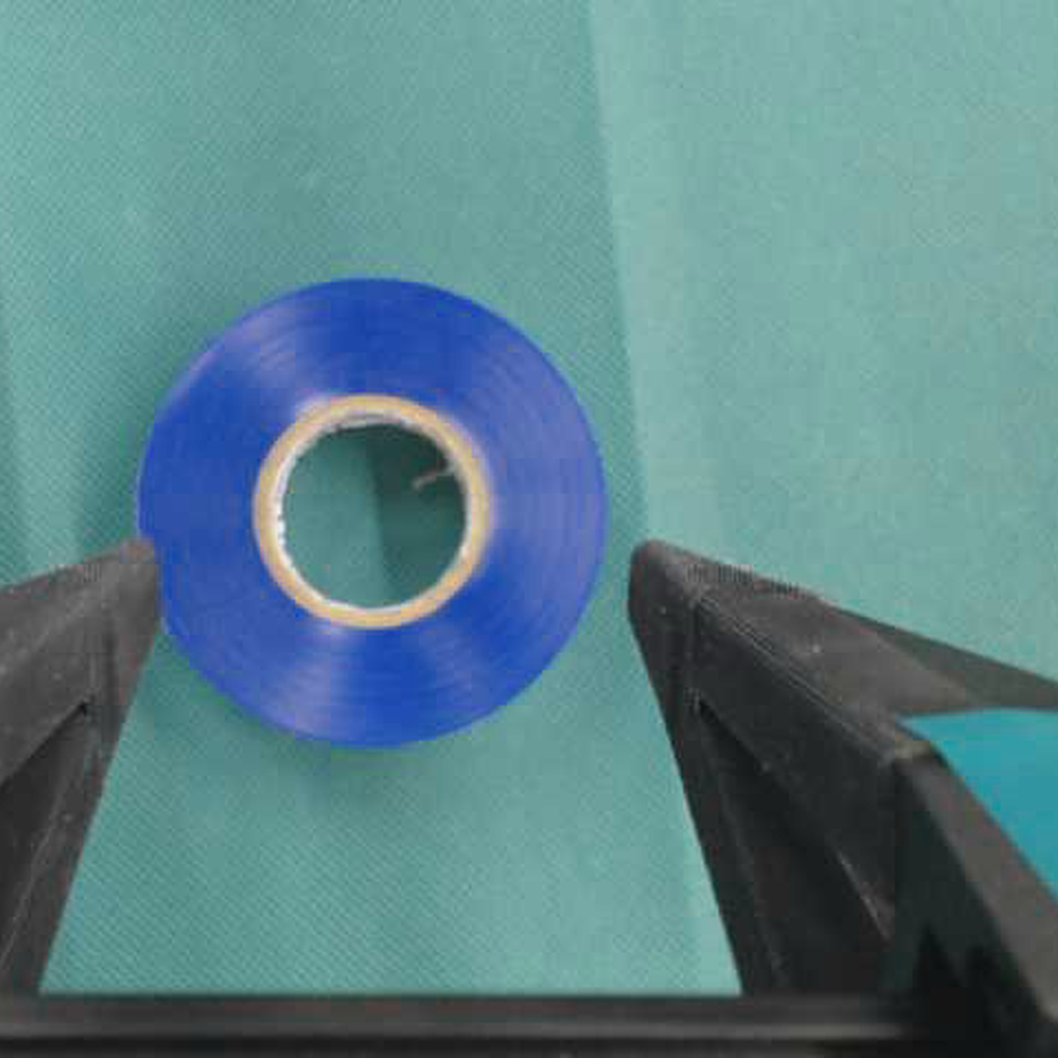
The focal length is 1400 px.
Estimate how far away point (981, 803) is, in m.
0.088
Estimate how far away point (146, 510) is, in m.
0.222
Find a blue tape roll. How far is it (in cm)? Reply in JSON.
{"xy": [402, 673], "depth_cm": 22.2}
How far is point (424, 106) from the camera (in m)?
0.244
